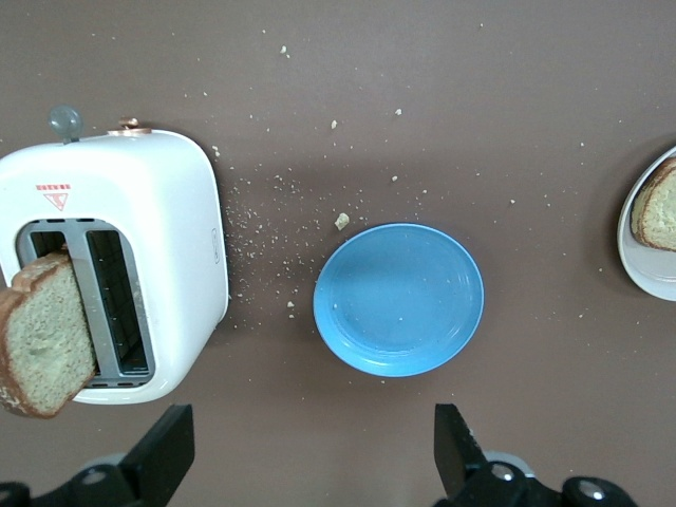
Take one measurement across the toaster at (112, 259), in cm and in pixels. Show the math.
Actual size ≈ 22.4 cm
Edge pixels: (97, 137), (131, 403)
Size in the image = √((131 - 97)² + (403 - 137)²) = 268 px
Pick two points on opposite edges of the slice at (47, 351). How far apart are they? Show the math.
Actual size ≈ 11.9 cm
Edge pixels: (47, 255), (47, 417)
Size in the image = 417 - 255 = 162 px
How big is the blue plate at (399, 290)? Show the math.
Actual size ≈ 19.7 cm
Edge pixels: (314, 300), (483, 300)
Size in the image = 483 - 314 = 169 px
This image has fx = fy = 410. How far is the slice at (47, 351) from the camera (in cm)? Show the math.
Distance from the camera = focal length × actual size / size in the image = 410 × 11.9 / 162 = 30.1 cm
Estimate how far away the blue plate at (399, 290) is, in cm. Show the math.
Distance from the camera = focal length × actual size / size in the image = 410 × 19.7 / 169 = 47.8 cm
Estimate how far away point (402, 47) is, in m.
0.402
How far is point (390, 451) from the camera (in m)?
0.583
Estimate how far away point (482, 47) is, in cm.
40.2
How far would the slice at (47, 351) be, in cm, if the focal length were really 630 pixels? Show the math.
Distance from the camera = focal length × actual size / size in the image = 630 × 11.9 / 162 = 46.3 cm
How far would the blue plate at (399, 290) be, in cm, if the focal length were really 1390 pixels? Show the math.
Distance from the camera = focal length × actual size / size in the image = 1390 × 19.7 / 169 = 162.0 cm
